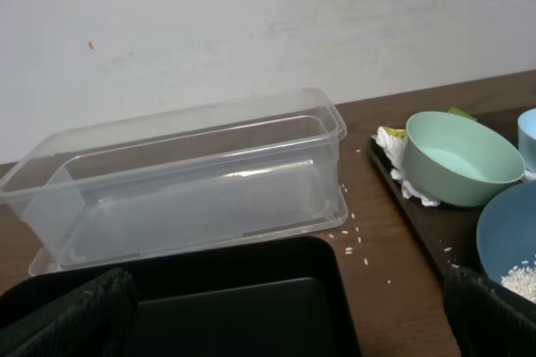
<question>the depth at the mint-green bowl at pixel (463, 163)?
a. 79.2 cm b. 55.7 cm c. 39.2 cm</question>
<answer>c</answer>
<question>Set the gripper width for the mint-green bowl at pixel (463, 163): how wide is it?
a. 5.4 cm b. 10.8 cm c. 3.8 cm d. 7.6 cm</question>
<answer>b</answer>
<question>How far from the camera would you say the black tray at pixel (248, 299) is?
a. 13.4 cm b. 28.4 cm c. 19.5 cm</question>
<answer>b</answer>
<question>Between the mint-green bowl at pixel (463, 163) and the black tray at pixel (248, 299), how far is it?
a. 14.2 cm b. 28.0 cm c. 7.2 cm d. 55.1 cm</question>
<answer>b</answer>
